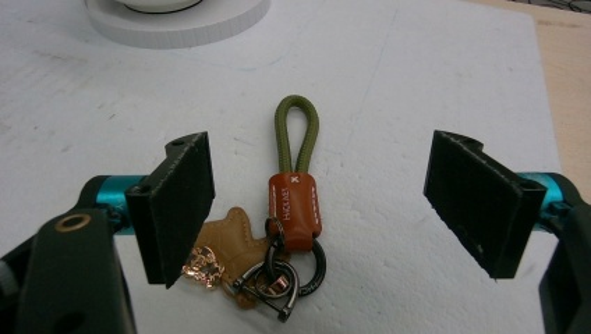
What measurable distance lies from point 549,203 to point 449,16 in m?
0.272

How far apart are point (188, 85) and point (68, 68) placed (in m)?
0.095

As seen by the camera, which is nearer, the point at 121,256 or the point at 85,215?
the point at 85,215

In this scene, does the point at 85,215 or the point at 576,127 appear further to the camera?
the point at 576,127

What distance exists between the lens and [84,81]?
215mm

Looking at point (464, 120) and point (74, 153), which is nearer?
point (74, 153)

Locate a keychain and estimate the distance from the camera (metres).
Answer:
(294, 202), 0.143 metres

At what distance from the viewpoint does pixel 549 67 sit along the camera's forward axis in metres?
0.238

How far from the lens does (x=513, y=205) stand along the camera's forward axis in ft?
0.240

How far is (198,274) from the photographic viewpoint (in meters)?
0.131

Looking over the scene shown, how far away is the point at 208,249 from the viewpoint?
0.455ft

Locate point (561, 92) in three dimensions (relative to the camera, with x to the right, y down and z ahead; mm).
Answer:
(192, -54, 217)

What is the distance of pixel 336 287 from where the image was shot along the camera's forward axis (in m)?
0.130

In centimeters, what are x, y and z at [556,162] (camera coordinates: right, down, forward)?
(15.2, -0.3, 17.5)

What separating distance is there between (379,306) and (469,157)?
73mm

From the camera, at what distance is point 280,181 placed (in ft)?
0.495

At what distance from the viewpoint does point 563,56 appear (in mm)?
250
